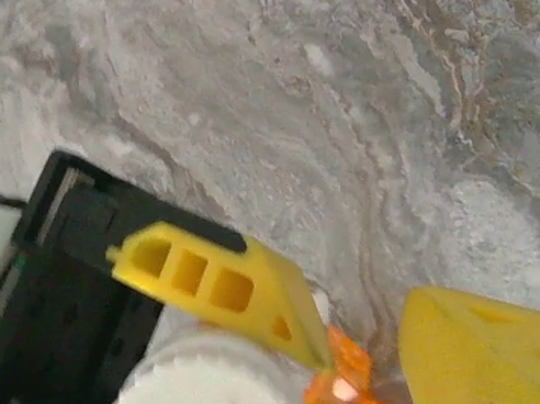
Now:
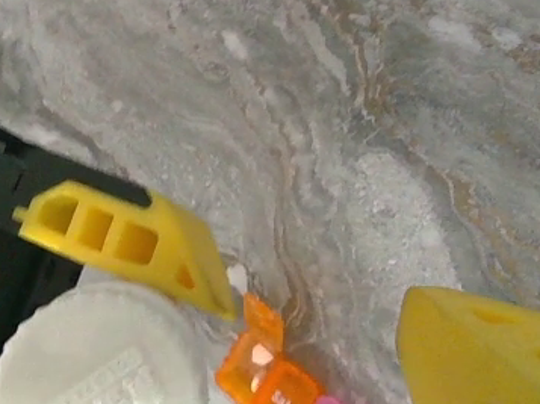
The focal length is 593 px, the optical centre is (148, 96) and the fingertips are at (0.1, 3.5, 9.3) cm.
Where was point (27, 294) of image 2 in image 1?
[113, 329]
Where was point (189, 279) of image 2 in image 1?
[286, 330]
